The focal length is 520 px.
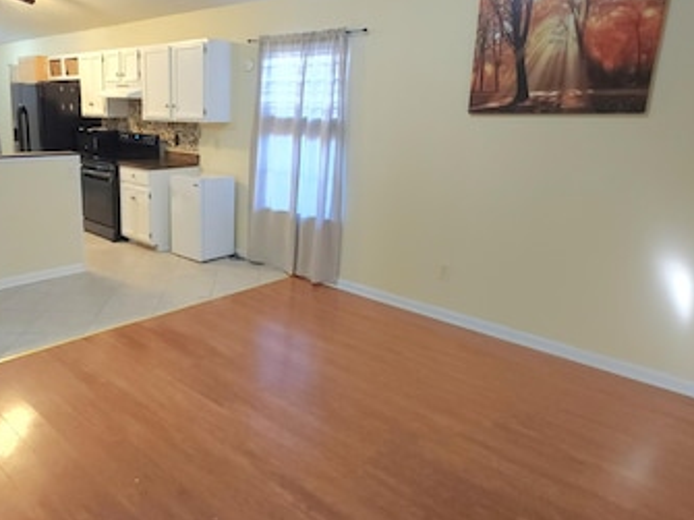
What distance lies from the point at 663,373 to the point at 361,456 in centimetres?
198

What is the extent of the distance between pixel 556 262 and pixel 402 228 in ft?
3.43

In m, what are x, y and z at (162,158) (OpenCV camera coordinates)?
(-2.05, -1.12, 5.41)

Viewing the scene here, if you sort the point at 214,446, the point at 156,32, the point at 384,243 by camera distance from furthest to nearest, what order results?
the point at 156,32, the point at 384,243, the point at 214,446

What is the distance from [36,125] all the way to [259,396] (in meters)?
5.57

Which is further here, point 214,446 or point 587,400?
point 587,400

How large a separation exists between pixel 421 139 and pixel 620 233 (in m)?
1.35

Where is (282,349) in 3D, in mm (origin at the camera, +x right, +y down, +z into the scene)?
(-441, 557, 3310)

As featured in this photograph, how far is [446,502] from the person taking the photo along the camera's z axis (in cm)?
221

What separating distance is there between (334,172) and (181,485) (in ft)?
9.34

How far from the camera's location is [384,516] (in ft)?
6.79

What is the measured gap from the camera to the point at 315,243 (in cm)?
452

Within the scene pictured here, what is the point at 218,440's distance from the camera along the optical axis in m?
2.33

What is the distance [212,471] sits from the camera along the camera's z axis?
83.8 inches

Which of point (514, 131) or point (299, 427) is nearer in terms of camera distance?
point (299, 427)

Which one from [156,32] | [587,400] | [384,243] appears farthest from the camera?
[156,32]

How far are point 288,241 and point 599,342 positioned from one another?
239 cm

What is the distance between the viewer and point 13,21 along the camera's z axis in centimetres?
602

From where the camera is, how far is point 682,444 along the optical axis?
287cm

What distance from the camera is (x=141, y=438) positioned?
7.39 ft

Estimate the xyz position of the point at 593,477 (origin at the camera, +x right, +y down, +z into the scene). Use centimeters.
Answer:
(98, 91, 251)

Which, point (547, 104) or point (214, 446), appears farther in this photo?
point (547, 104)

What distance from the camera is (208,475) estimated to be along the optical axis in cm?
210
